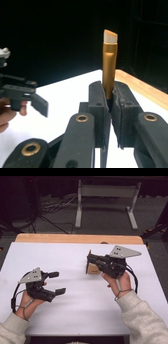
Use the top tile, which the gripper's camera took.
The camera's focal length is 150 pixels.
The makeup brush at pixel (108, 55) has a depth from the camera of 9.4 cm.
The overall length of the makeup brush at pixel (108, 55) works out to 4.5 cm.
